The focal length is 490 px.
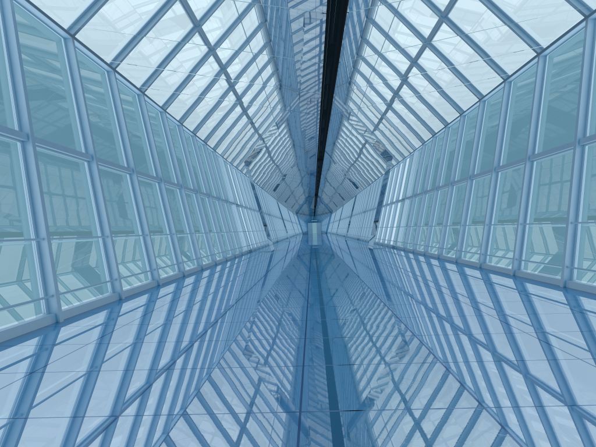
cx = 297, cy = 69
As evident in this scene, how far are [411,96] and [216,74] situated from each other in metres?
4.94

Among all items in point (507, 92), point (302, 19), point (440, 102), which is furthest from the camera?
point (440, 102)

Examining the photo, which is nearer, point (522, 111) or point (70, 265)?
point (70, 265)

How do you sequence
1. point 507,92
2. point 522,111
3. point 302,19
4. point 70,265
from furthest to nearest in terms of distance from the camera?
point 522,111 → point 70,265 → point 507,92 → point 302,19

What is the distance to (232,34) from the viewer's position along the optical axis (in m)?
7.53

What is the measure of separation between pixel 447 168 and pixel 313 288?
24.6 m

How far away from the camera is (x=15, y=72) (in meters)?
6.79

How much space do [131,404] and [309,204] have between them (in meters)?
54.4

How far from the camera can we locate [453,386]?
10.1 feet

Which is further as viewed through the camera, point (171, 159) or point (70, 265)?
point (70, 265)

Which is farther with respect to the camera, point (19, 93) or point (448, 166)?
point (448, 166)

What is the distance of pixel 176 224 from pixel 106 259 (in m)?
18.1

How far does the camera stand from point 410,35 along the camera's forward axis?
25.1 ft

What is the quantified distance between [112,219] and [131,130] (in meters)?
5.84

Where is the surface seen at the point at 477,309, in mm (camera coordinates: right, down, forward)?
(2109, 2818, 5787)

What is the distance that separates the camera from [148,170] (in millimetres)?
27865

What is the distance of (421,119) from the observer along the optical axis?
15.6 metres

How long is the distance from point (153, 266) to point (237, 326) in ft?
16.9

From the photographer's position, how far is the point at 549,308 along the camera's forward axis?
5.76 m

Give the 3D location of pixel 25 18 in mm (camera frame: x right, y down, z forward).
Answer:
(-23165, -4394, 41953)

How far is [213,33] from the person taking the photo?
7.65 m

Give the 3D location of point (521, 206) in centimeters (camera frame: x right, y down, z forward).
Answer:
(446, 272, 984)

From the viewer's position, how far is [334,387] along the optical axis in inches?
123
